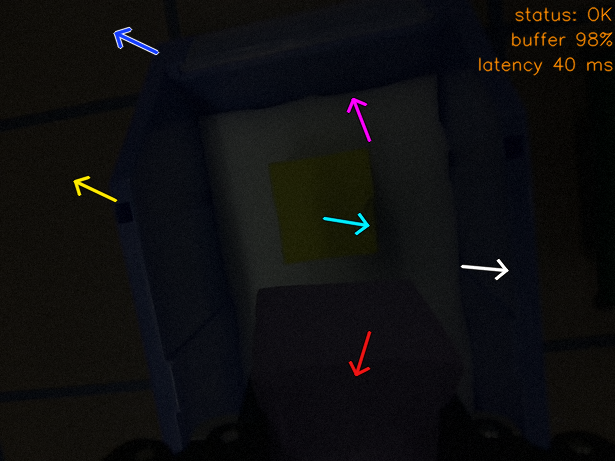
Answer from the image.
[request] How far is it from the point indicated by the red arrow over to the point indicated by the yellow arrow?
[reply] Roughly 13.5in
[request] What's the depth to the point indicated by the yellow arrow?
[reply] Roughly 14.7in
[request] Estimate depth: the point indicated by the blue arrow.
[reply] Roughly 13.8in
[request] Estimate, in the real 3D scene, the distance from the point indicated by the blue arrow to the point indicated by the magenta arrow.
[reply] Roughly 7.8in
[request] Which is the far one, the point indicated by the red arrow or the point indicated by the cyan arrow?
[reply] The point indicated by the cyan arrow
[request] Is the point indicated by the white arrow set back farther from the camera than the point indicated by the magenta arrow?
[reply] No
